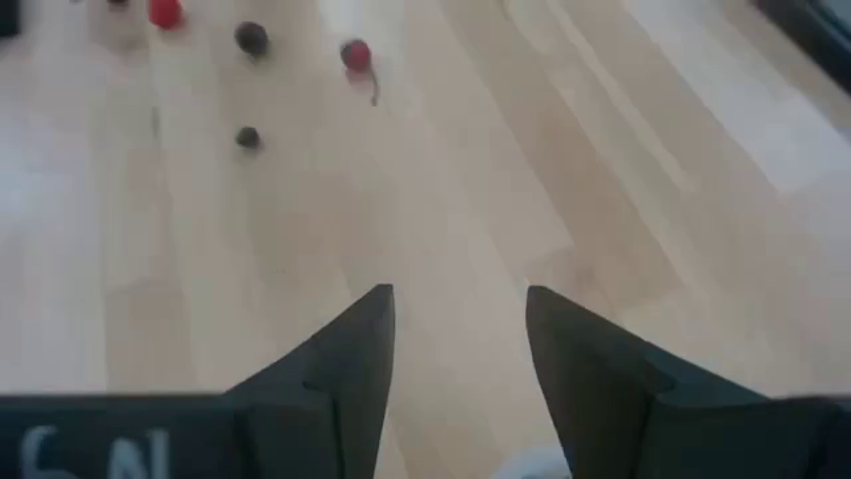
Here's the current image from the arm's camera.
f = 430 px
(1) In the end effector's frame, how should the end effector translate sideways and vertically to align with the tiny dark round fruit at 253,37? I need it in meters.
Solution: left 0.144 m, up 0.084 m
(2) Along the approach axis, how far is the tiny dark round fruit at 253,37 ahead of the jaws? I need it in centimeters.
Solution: 26.9 cm
